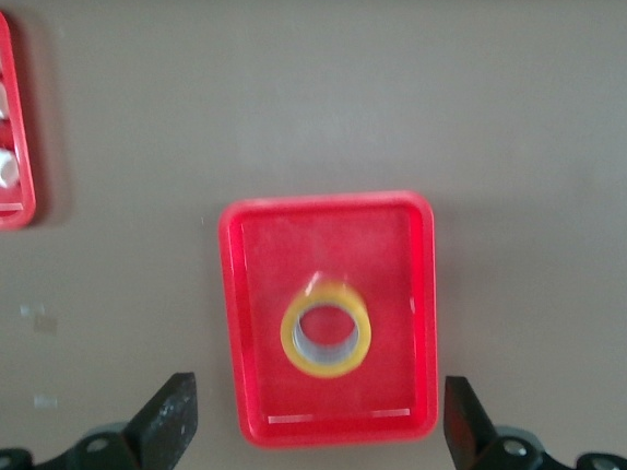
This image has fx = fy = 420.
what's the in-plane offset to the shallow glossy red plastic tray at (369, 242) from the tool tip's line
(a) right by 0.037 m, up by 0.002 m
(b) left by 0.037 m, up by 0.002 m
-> (a)
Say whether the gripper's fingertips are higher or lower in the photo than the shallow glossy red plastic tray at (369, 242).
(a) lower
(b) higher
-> (a)
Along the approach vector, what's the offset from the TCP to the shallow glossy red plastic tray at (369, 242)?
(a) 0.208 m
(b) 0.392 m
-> (b)
